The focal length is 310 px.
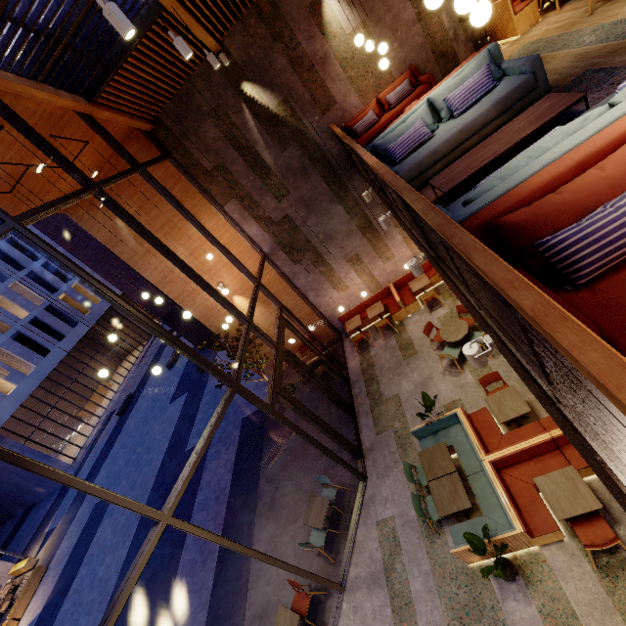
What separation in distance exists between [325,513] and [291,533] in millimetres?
1861

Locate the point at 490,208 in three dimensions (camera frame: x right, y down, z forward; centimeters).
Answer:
(120, -70, 211)

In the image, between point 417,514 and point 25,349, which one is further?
point 25,349

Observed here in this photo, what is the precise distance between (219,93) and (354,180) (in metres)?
4.34

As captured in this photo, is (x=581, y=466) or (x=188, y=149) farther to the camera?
(x=188, y=149)

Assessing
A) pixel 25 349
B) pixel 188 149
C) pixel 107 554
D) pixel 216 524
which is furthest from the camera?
pixel 25 349

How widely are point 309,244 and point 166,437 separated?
14.6 meters

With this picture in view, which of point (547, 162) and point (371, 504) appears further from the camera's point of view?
point (371, 504)

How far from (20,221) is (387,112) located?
8.13 metres

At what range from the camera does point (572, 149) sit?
2.01m

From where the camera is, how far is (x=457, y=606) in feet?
17.9

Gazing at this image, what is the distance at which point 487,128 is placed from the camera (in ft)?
14.7

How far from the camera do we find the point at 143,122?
26.9 feet

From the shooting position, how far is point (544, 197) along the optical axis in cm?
200

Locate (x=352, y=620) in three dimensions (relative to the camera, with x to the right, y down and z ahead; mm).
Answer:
(796, 6181, 6289)

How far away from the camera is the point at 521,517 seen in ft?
17.1

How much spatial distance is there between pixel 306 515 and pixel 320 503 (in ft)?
1.51

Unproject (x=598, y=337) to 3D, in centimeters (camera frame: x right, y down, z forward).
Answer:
(85, 7, 93)

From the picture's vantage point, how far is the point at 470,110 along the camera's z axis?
461 cm

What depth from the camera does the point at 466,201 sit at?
2.35 metres

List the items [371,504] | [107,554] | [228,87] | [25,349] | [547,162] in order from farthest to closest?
1. [25,349]
2. [107,554]
3. [228,87]
4. [371,504]
5. [547,162]

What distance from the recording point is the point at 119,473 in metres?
18.8

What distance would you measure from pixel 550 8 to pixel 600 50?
13.6ft
